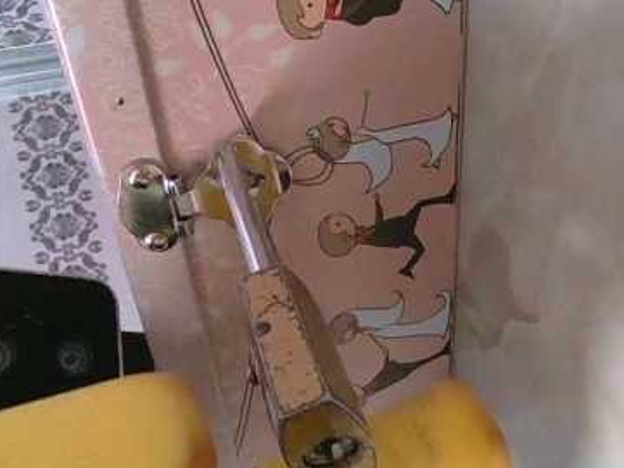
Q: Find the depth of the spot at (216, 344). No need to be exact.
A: approx. 17 centimeters
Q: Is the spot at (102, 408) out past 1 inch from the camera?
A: yes
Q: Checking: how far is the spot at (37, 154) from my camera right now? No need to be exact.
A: approx. 77 centimeters
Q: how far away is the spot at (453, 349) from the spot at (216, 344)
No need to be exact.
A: approx. 8 centimeters
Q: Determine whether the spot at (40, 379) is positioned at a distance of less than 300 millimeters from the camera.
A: yes
